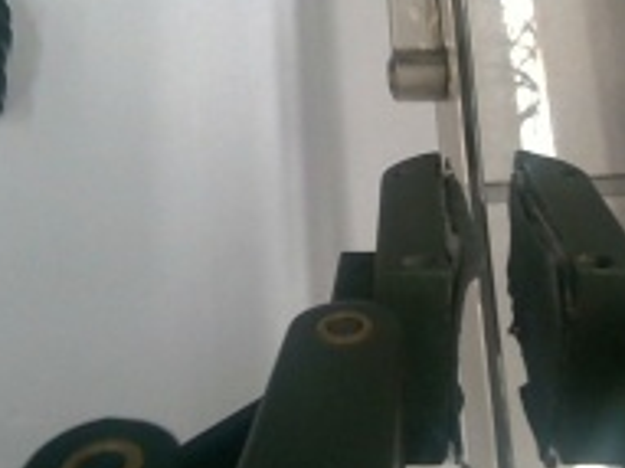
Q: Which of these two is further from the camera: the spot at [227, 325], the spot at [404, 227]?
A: spot at [227, 325]
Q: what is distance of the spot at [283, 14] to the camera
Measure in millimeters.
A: 215
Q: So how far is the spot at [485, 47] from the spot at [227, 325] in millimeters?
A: 113
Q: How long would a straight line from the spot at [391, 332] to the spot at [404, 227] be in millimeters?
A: 19
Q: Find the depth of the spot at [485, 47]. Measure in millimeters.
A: 213
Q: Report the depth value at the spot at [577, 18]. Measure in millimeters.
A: 214
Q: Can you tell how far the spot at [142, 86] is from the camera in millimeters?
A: 208
